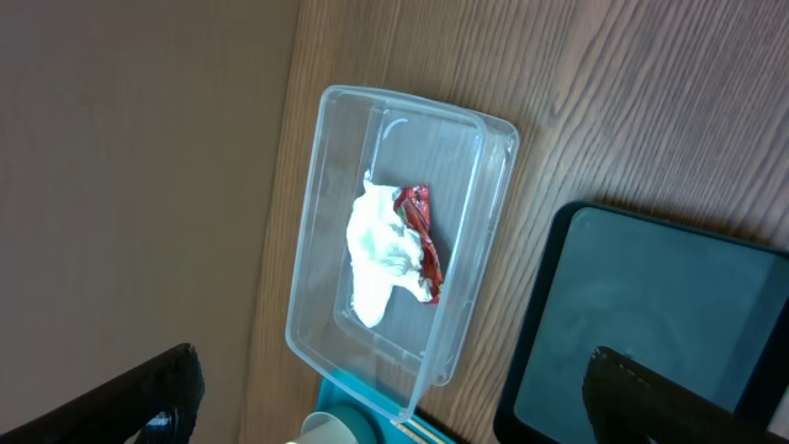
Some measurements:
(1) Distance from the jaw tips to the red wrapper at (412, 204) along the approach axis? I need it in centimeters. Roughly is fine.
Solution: 36 centimeters
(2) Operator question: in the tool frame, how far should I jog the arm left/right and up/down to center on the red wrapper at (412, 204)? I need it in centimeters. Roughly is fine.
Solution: 2 centimeters right; 11 centimeters down
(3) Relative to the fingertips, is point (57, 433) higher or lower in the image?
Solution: lower
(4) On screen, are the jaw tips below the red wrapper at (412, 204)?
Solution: yes
